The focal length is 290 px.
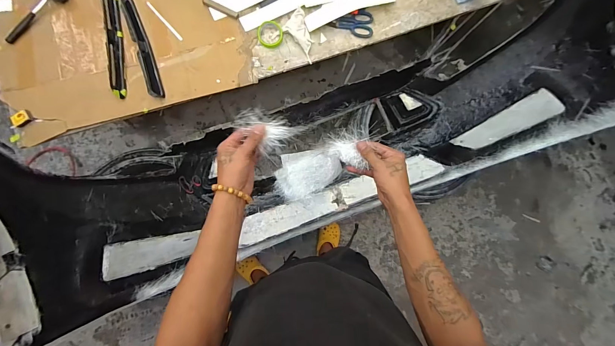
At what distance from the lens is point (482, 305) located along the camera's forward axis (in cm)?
150.2

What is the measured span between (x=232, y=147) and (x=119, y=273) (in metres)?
0.67

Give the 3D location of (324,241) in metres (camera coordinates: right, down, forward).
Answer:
(0.080, 0.333, 1.385)

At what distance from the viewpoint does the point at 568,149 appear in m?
1.64

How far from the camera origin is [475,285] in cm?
150.5

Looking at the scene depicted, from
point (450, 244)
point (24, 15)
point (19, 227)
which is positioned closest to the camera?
point (19, 227)

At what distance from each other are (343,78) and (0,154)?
1435mm

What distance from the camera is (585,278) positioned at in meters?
1.58

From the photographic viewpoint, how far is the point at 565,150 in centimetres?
164.2

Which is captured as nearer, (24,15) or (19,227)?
(19,227)

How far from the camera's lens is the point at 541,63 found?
101.7 cm

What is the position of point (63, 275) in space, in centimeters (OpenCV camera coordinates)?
(-65.6, 27.6, 77.1)

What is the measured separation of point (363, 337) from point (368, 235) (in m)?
1.23

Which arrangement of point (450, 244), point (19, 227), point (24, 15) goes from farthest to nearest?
point (450, 244)
point (24, 15)
point (19, 227)

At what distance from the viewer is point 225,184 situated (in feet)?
1.52

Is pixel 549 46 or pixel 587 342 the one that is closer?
pixel 549 46

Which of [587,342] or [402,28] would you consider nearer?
[402,28]

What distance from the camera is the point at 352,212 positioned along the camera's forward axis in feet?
3.95

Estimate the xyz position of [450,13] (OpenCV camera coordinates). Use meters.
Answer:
(0.535, -0.599, 1.074)

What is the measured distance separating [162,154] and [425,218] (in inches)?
51.78

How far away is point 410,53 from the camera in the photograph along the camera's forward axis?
5.340 feet

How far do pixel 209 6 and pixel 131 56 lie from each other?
32.3cm

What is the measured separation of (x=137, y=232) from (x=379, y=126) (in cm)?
113.5
